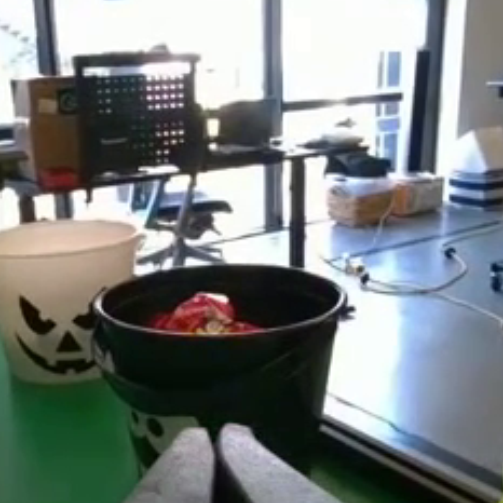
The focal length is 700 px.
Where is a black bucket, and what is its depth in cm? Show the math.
Location: (208, 381)
Edge pixels: (103, 369), (329, 362)
Span in the image = sqrt((329 - 103)^2 + (369 - 362)^2) = 226 px
Real span: about 12.7 cm
Depth = focal length * real span / span in the image = 700 * 12.7 / 226 = 39.3 cm
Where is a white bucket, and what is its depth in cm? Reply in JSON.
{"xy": [55, 262], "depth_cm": 55.6}
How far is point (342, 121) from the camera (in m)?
4.87
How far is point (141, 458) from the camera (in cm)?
42.3
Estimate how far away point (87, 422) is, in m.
0.53
